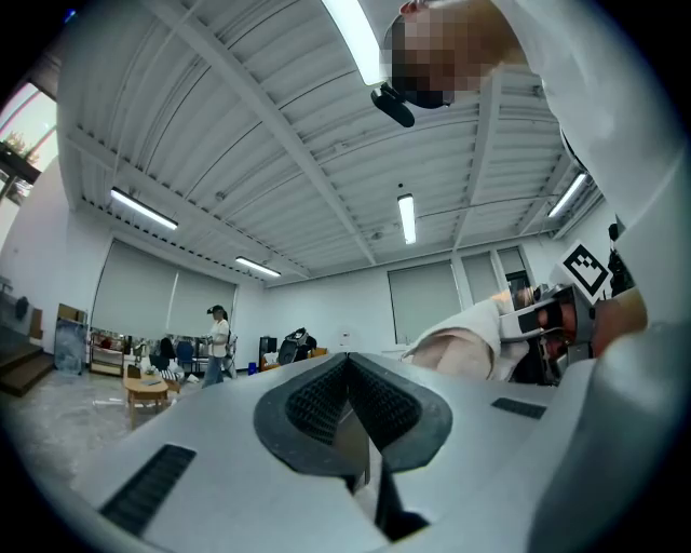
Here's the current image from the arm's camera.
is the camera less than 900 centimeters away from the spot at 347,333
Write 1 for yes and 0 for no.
1
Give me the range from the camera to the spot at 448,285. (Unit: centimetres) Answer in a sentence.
The camera's distance to the spot at 448,285 comes out to 370 centimeters.
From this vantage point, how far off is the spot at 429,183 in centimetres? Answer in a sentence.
The spot at 429,183 lies at roughly 209 centimeters from the camera.
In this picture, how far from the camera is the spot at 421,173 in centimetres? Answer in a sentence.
As far as I can tell, the spot at 421,173 is 193 centimeters from the camera.
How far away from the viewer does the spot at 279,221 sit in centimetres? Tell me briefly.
The spot at 279,221 sits 274 centimeters from the camera.
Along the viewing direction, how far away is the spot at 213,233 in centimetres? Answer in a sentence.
In this image, the depth of the spot at 213,233 is roughly 278 centimeters.
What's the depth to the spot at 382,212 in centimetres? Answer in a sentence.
The spot at 382,212 appears at a camera distance of 270 centimeters.
